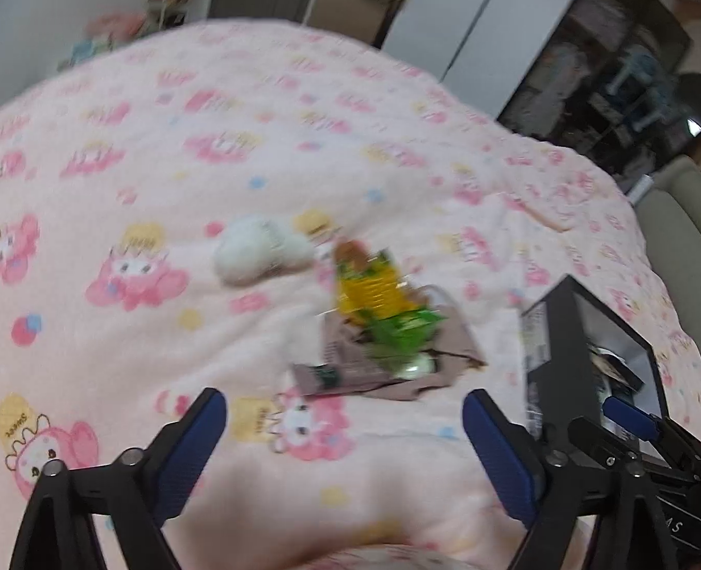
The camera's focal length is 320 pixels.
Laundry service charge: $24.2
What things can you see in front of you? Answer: I can see a soft white bundle, a yellow and green packet on a pinkish-brown item, and an open black box, all on a pink cartoon-print blanket.
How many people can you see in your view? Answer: There are no people in view.
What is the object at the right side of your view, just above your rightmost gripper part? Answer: An open black box
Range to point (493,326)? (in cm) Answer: 37 cm
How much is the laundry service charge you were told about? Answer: $24.2
